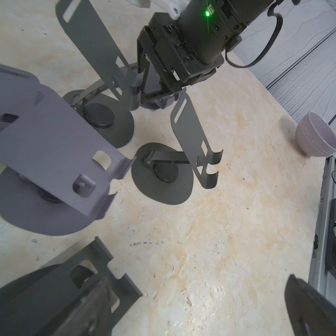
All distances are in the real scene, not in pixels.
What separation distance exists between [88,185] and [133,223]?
0.07 meters

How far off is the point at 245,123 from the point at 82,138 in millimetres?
345

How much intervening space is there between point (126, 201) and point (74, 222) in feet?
0.16

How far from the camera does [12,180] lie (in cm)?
17.6

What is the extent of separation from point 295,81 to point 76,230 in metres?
0.65

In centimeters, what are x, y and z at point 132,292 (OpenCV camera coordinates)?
(-2.7, 9.1, 14.8)

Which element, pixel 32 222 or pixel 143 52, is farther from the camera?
pixel 143 52

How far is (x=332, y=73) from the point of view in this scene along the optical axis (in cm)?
47.1

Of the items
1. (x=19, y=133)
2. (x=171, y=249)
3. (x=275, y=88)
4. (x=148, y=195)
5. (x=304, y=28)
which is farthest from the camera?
(x=275, y=88)

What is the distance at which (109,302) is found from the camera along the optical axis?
0.09 m

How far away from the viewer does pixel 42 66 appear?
0.25 metres

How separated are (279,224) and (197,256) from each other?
174mm

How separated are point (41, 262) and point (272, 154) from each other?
0.41m

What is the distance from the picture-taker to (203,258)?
0.678 feet

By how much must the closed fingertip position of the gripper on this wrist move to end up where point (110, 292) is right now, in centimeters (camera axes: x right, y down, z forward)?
(-5.7, 3.6, 5.9)

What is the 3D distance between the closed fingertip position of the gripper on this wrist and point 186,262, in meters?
0.11

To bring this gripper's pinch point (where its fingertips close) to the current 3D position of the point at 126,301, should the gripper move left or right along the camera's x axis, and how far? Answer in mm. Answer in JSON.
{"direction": "left", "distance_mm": 45}

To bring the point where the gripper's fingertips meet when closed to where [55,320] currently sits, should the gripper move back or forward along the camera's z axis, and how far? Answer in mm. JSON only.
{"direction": "back", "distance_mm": 23}

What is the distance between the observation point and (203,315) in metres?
0.18

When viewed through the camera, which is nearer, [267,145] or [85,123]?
[85,123]

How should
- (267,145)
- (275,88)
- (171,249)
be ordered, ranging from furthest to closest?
(275,88), (267,145), (171,249)

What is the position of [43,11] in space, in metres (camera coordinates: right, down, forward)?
(-0.167, -0.200, 0.296)

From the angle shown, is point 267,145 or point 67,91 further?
point 267,145

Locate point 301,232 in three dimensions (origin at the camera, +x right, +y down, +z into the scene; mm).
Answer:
(238, 108, 301)

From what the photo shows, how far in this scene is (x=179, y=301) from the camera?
17.5 cm

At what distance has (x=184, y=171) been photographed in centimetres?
25.8

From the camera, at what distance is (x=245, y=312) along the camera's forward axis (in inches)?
7.63
